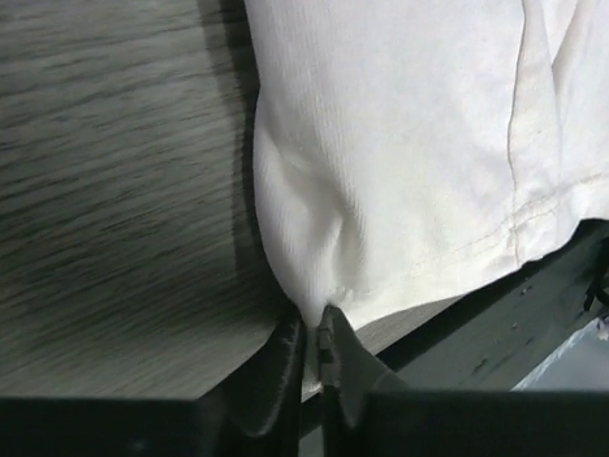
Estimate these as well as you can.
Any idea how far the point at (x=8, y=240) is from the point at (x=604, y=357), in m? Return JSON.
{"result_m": 0.548}

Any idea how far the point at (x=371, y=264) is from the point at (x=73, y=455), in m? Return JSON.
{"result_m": 0.116}

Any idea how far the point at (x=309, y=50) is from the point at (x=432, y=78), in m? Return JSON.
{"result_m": 0.042}

